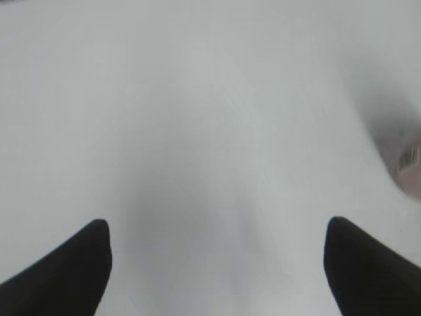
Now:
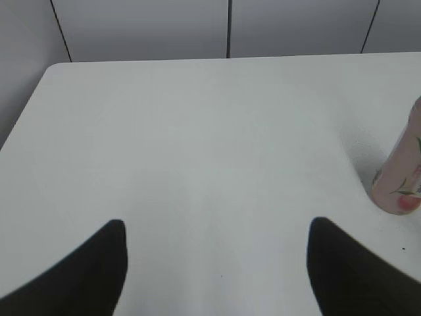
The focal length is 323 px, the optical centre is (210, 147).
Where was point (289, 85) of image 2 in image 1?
[247, 27]
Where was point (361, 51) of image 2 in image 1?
out of view
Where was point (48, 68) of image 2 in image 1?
out of view
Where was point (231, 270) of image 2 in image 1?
out of view
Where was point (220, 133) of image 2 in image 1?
[161, 137]
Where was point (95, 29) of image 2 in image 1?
out of view
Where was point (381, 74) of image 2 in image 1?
out of view
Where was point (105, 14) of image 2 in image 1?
out of view
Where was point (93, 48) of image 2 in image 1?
out of view
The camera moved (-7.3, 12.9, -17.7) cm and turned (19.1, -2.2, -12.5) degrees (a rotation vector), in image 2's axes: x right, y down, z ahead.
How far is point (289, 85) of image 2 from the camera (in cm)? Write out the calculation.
In image 1: (247, 27)
Lens distortion: small
Without the rotation = (247, 27) rotated by (-19.1, 2.2, 12.5) degrees = (270, 150)
Disparity in y = 150 − 85 = 65 px
Pixels from centre = 150 − 147 = 3 px
Depth = (focal length × move down − pixels from centre × move ahead) / disparity = (323 × 12.9 − 3 × (-17.7)) / 65 = (4166.7 − (-53.1)) / 65 = 4219.8 / 65 = 64.9 cm
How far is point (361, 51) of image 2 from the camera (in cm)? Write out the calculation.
In image 1: out of view, so can't triangulate
Depth ≈ 83.6 cm
